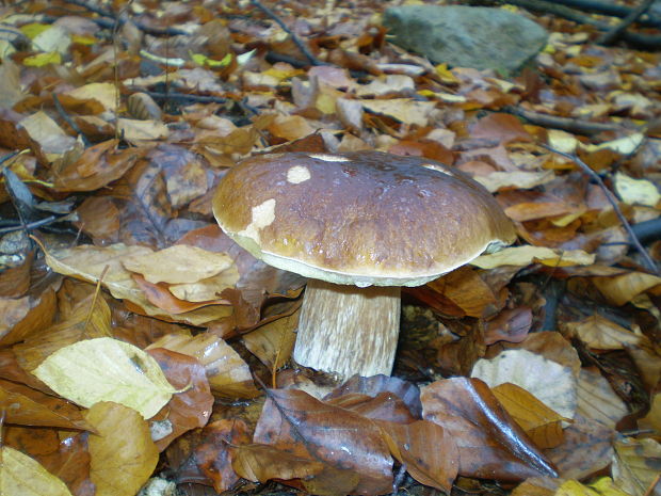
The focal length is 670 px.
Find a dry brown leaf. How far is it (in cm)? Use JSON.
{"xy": [122, 280], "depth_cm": 32.6}
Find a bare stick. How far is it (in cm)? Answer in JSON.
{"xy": [613, 205], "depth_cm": 39.6}
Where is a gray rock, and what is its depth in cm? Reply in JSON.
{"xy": [466, 35], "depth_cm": 74.6}
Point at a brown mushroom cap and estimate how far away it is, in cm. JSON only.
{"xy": [358, 216], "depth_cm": 25.9}
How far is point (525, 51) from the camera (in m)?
0.760
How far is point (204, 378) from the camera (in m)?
0.281
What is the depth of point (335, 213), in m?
0.259
